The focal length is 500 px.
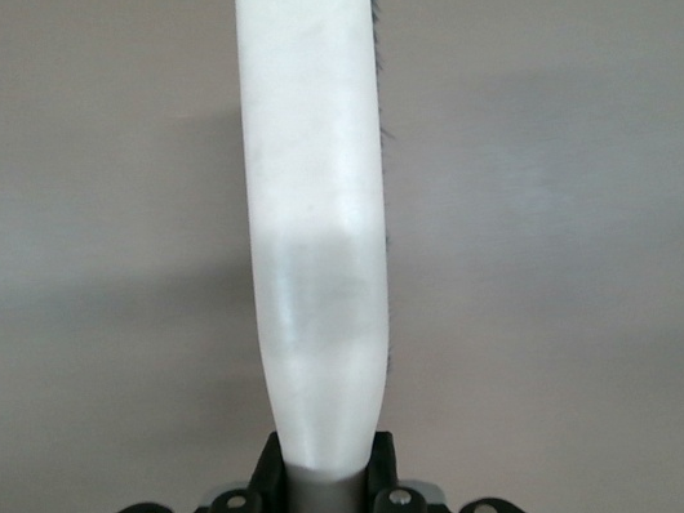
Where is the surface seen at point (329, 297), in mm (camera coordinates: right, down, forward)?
(-3, 11, 136)

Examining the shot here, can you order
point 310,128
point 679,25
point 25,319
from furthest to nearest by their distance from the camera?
point 25,319 → point 679,25 → point 310,128

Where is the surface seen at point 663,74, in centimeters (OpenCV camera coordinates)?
(18.3, -10.4, 27.9)

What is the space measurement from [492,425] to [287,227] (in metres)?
0.222

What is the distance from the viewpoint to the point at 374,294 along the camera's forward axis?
13.9cm

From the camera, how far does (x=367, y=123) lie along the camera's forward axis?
0.137 meters

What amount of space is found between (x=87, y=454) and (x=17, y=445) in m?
0.045

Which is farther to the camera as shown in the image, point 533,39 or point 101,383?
point 101,383

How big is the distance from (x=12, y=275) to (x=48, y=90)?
11.3cm

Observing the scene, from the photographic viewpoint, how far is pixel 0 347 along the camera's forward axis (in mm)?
314

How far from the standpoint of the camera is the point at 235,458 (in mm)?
307

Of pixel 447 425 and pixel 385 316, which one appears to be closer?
pixel 385 316

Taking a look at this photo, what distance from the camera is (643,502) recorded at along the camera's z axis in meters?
0.291

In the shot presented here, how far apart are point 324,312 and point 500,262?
183 millimetres

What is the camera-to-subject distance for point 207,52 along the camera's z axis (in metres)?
0.296

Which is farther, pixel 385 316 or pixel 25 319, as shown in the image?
pixel 25 319

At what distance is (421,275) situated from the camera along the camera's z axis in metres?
0.294

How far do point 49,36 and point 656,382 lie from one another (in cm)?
41.3

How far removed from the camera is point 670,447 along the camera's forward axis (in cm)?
28.9

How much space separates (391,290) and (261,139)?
0.175 meters

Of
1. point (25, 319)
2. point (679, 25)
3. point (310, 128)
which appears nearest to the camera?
point (310, 128)

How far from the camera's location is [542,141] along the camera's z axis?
285mm

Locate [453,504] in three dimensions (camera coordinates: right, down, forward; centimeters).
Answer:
(6.9, 15.5, 30.0)
